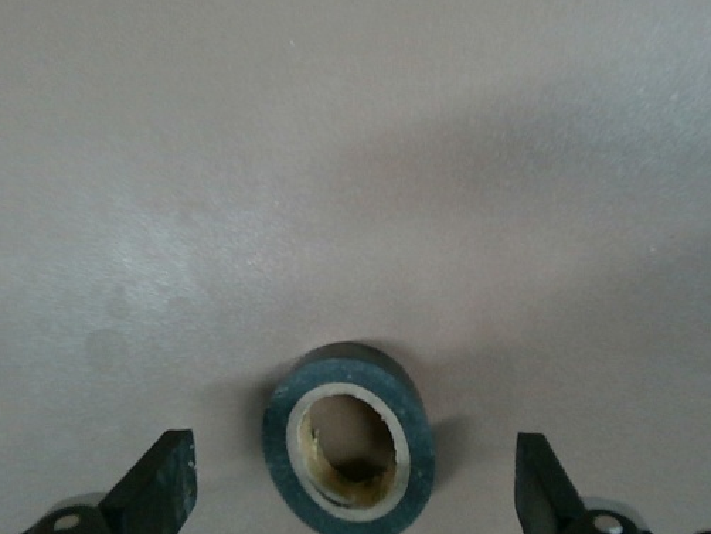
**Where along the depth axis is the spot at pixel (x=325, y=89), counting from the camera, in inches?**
About 6.4 inches

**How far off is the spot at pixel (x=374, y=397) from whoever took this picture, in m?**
About 0.149 metres

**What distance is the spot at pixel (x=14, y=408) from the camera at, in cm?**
About 18.3 centimetres

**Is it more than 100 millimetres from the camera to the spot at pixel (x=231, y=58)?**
Yep

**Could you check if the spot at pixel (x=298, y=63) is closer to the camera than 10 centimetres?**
Nope

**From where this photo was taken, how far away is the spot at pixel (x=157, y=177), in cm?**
About 17.1 centimetres

